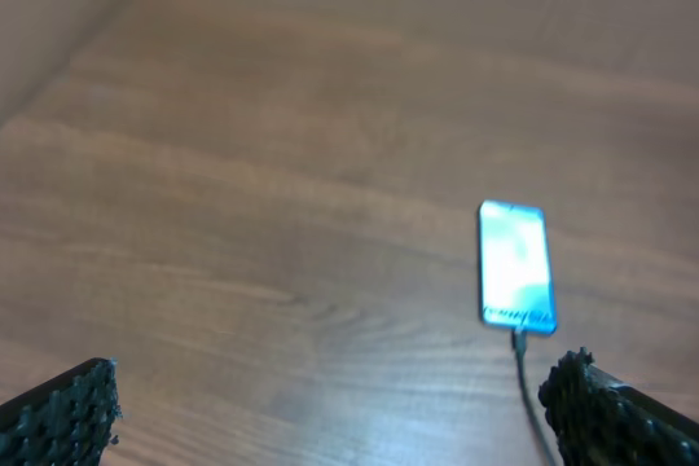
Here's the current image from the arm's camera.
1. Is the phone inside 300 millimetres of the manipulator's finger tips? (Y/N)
N.
